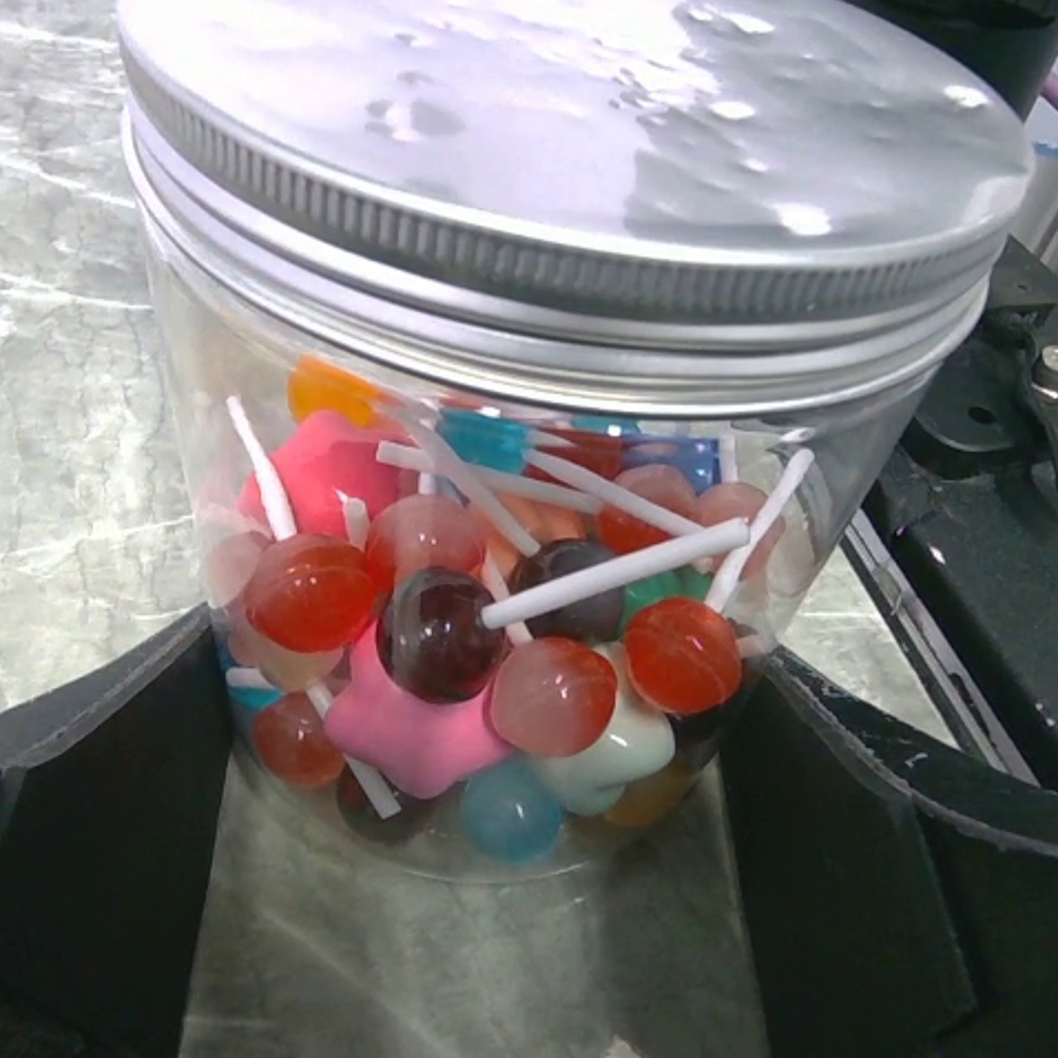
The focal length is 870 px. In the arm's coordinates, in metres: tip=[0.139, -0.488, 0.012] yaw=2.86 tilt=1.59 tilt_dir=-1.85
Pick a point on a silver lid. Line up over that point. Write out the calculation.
Silver lid: pixel (671, 171)
Where the gripper would land: (489, 635)
Gap right in the picture ≈ 0.014 m
Gap up in the picture ≈ -0.019 m, ignoring height (the point only appears above the landing spot because of the viewpoint)
Picture right, in the arm's axes = (cos(yaw), sin(yaw)) = (cos(2.86), sin(2.86)) = (-0.961, 0.278)
Picture up, in the arm's axes = (-sin(yaw), cos(yaw)) = (-0.278, -0.961)
Move = gap right × picture right + gap up × picture up = 0.014 × (-0.961, 0.278) + (-0.019) × (-0.278, -0.961) = (-0.008, 0.022) m
New position = tip + move = (0.139, -0.488) + (-0.008, 0.022) = (0.131, -0.466) m
Distance to move = √((-0.008)² + 0.022²) = 0.023 m
Lined up before the move (within 0.02 m)? 0.023 ≥ 0.02, so no
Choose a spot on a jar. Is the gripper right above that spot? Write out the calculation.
Jar: pixel (563, 304)
Where the gripper would land: (489, 635)
Gap right in the picture ≈ 0.005 m
Gap up in the picture ≈ -0.030 m, ignoring height (the point only appears above the landing spot because of the viewpoint)
Picture right, in the arm's axes = (cos(yaw), sin(yaw)) = (cos(2.86), sin(2.86)) = (-0.961, 0.278)
Picture up, in the arm's axes = (-sin(yaw), cos(yaw)) = (-0.278, -0.961)
Move = gap right × picture right + gap up × picture up = 0.005 × (-0.961, 0.278) + (-0.030) × (-0.278, -0.961) = (0.004, 0.030) m
New position = tip + move = (0.139, -0.488) + (0.004, 0.030) = (0.143, -0.458) m
Distance to move = √(0.004² + 0.030²) = 0.030 m
Lined up (within 0.02 m)? 0.030 ≥ 0.02, so no
